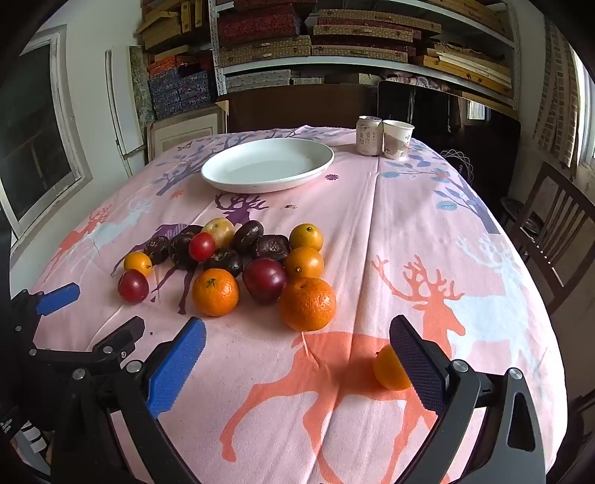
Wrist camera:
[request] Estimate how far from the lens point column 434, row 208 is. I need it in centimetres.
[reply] 30.5 centimetres
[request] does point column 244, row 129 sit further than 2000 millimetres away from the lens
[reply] no
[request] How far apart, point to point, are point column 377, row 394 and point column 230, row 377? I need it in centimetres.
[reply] 11.4 centimetres
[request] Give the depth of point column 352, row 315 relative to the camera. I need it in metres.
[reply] 0.198 metres
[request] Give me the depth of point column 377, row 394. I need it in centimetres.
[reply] 14.0 centimetres
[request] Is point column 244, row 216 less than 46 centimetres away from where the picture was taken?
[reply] yes
